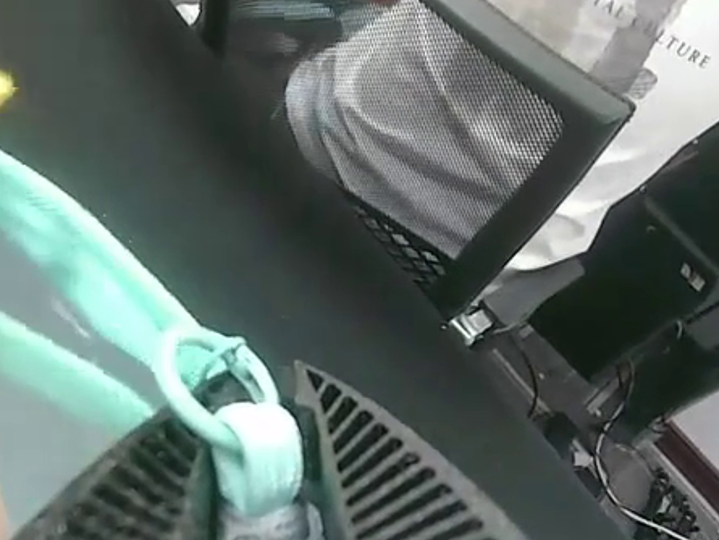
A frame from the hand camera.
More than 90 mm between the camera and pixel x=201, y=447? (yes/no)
Yes

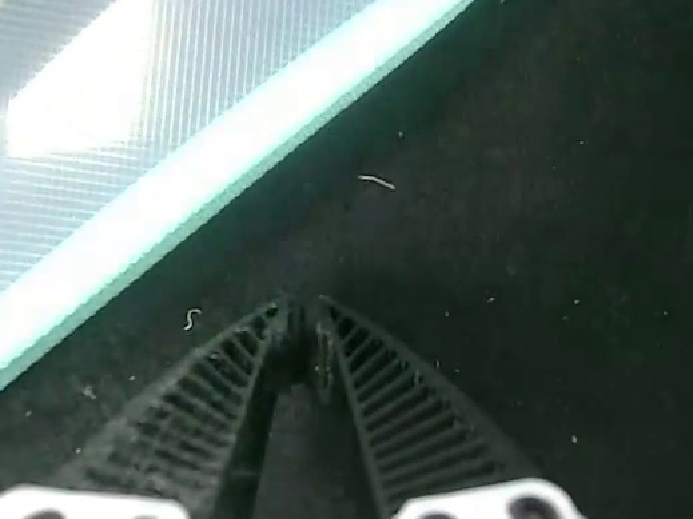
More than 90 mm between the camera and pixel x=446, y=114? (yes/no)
Yes

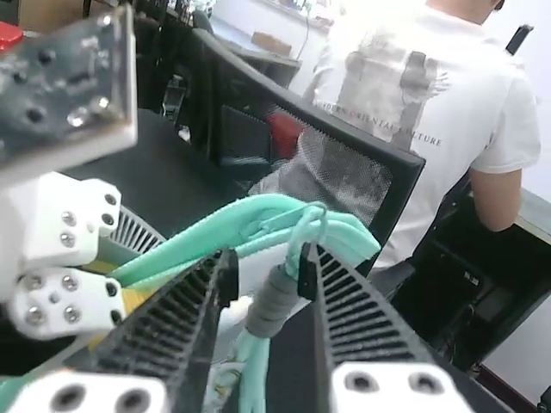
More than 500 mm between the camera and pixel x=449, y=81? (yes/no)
Yes

